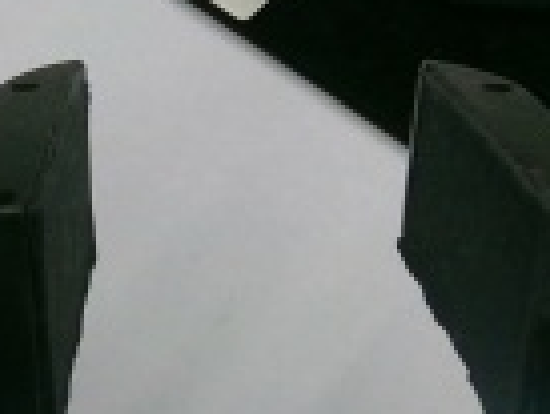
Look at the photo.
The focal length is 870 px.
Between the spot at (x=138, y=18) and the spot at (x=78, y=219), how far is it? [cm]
13.8
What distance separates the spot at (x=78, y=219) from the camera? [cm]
10.0
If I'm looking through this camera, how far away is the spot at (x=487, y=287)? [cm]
9.2
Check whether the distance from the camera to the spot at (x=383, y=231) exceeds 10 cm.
Yes.
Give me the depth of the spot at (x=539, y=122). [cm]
9.6
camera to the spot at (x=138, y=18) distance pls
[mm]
227
